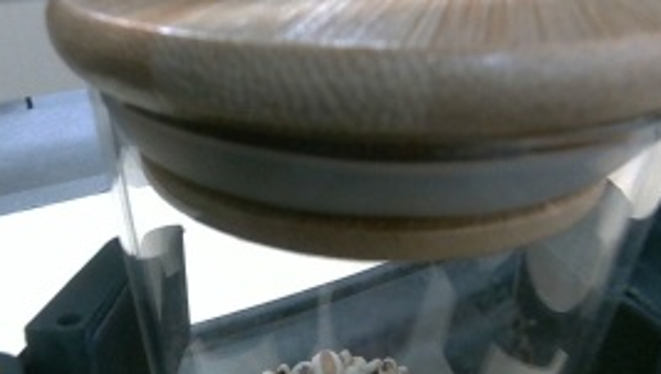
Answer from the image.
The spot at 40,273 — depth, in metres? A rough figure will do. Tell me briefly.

From where the picture was taken, the spot at 40,273 is about 0.29 m away.

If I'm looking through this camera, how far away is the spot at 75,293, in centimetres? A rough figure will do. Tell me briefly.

The distance between the lens and the spot at 75,293 is 7 cm.

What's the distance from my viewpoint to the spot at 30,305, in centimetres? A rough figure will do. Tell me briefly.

Measured from the camera, the spot at 30,305 is 27 cm away.

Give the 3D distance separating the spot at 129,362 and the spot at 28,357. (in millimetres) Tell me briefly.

Taking depth into account, the spot at 129,362 and the spot at 28,357 are 13 mm apart.

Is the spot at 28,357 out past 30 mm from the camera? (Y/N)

Y.

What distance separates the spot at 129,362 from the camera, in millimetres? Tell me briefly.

The distance from the camera to the spot at 129,362 is 74 mm.

